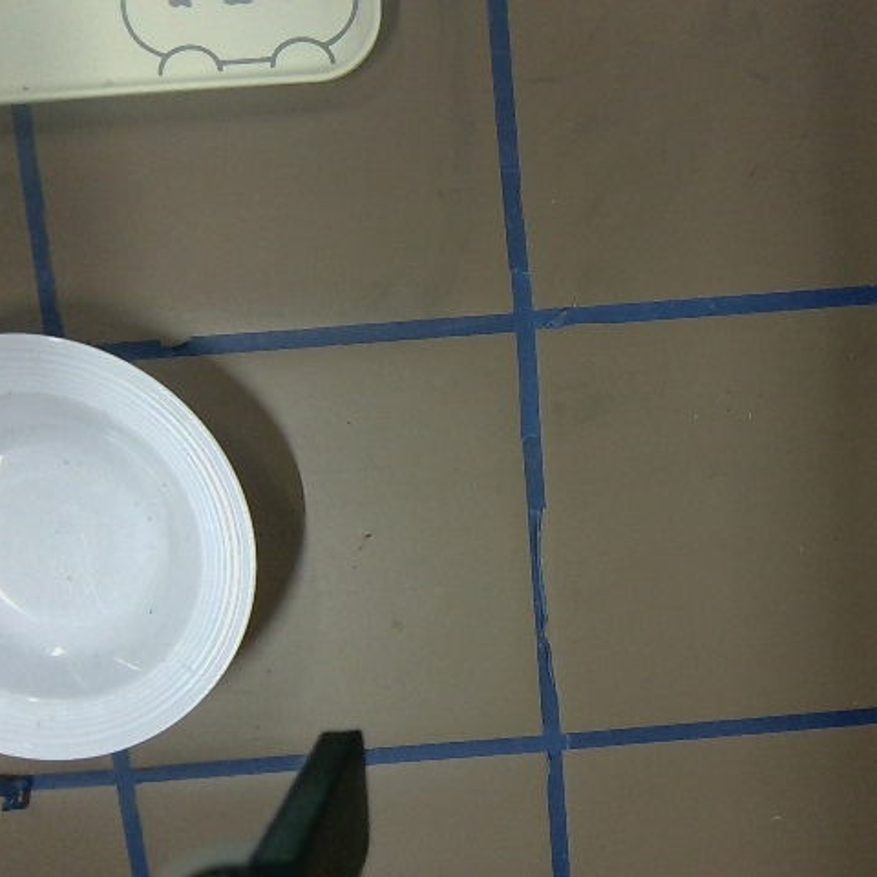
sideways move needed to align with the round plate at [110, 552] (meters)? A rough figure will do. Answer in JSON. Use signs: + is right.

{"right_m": -0.25}

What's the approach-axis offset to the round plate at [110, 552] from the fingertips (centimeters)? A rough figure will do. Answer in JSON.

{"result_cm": 30}

